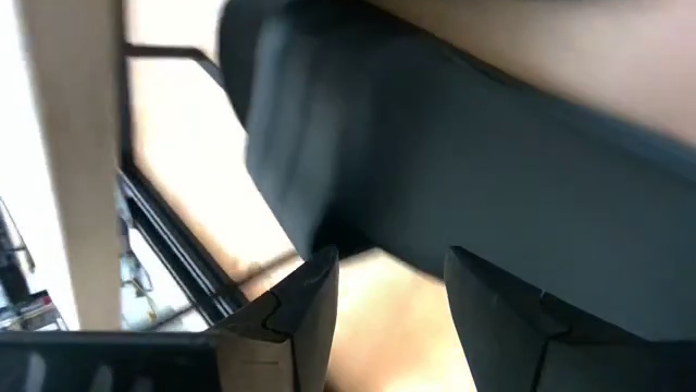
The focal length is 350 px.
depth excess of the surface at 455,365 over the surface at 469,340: 11.5 centimeters
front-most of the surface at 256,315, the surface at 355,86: the surface at 256,315
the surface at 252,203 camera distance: 28.8 centimeters
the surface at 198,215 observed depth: 36.0 centimeters
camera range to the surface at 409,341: 21.9 centimeters
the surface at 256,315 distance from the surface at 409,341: 17.7 centimeters
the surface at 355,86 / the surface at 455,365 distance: 16.5 centimeters
